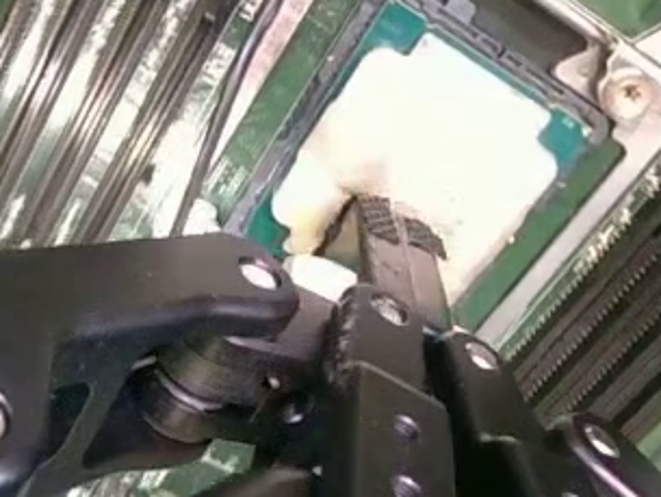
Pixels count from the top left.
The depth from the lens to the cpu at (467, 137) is 15.8 centimetres.
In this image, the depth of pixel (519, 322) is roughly 18.3 centimetres.
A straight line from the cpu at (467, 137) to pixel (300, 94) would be 3.1 centimetres long.
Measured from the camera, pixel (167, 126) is 16.2 centimetres away.
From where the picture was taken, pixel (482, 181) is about 16.1 centimetres away.
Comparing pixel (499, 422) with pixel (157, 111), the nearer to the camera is pixel (499, 422).
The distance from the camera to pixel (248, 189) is 16.6 centimetres.
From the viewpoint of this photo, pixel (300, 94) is 16.0 centimetres away.
